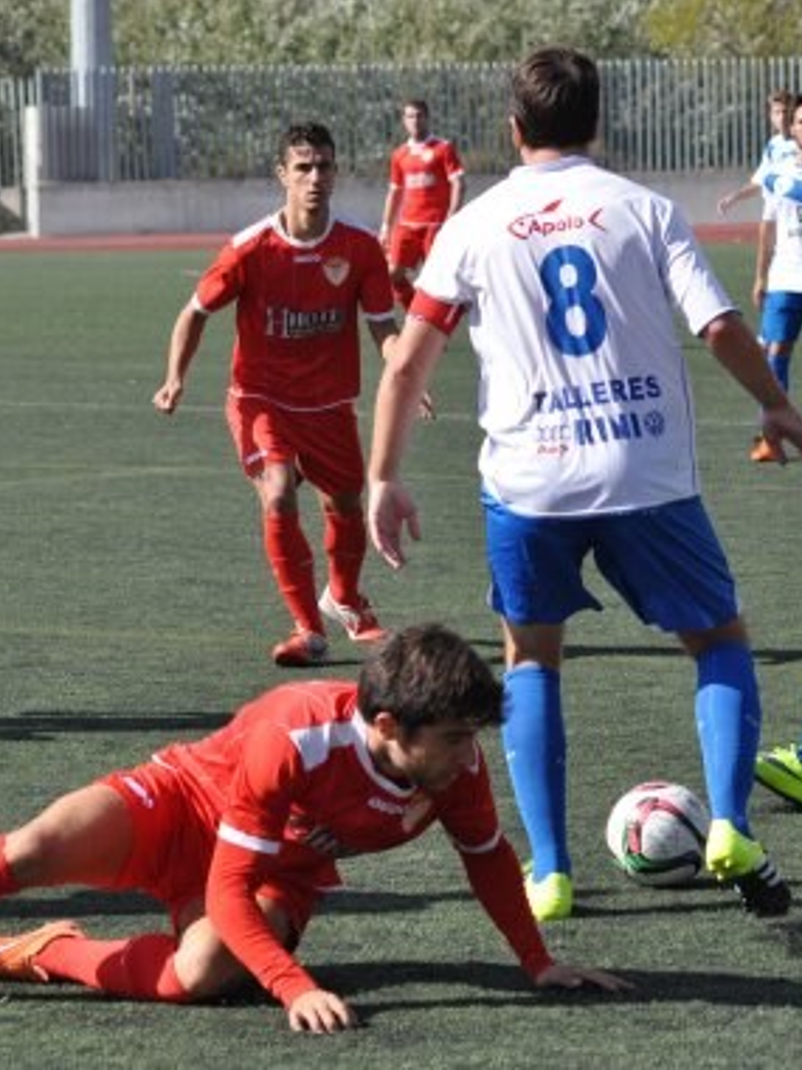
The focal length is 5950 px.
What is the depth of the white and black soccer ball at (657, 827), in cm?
1403.7
